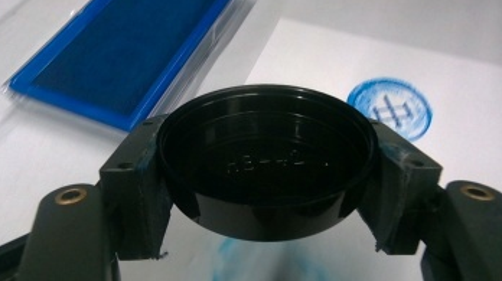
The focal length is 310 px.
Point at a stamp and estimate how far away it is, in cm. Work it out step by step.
Pixel: (387, 100)
Endpoints: (361, 85), (430, 123)
Apparent size = sqrt((430 - 361)^2 + (123 - 85)^2) = 79 px
Real size: about 4.0 cm
Depth = focal length * real size / apparent size = 310 * 4.0 / 79 = 15.7 cm
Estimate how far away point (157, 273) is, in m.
0.13
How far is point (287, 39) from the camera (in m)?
0.19
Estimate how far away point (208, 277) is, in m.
0.13
